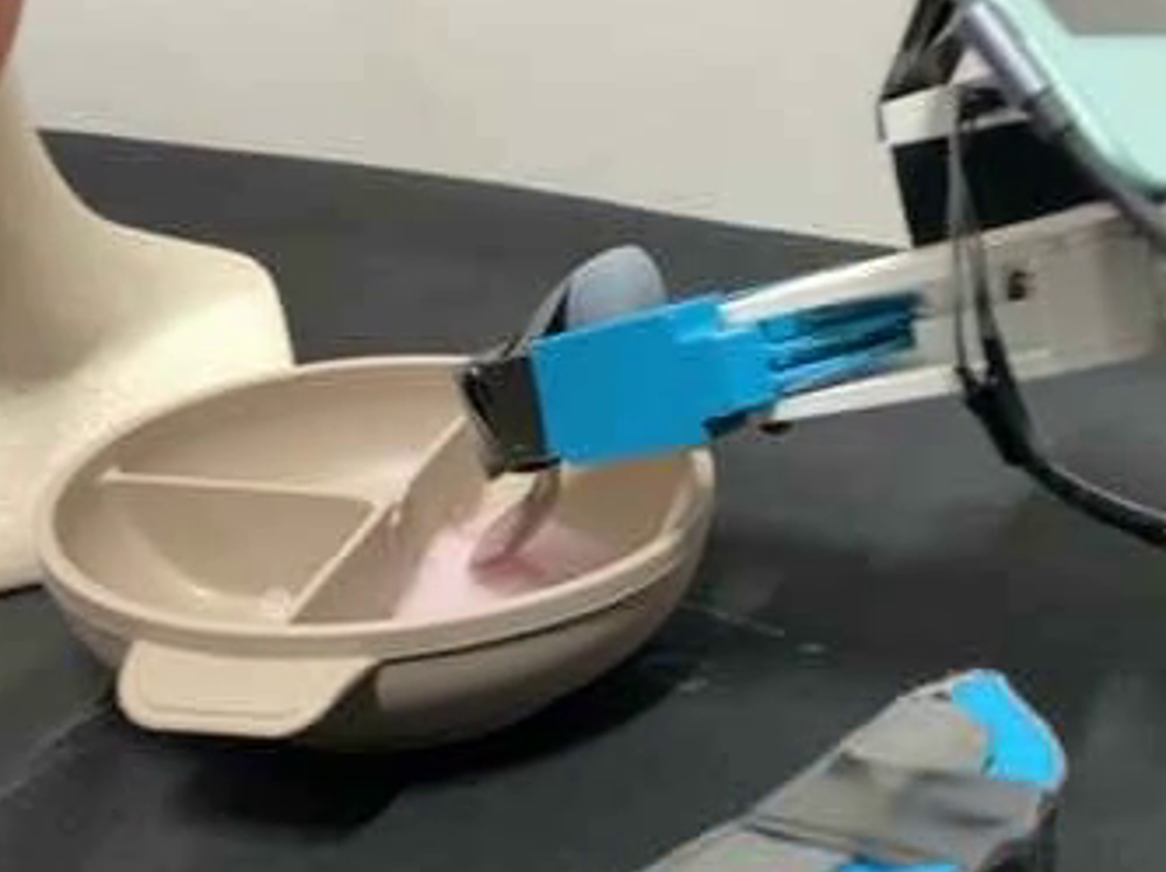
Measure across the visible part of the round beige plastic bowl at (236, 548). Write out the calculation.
Real size ≈ 16.0 cm
Opposite edges: (40, 551), (702, 551)
Size in pixels = 702 - 40 = 662 px
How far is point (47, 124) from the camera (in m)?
0.89
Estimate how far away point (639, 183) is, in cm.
75.0
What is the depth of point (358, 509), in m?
0.41
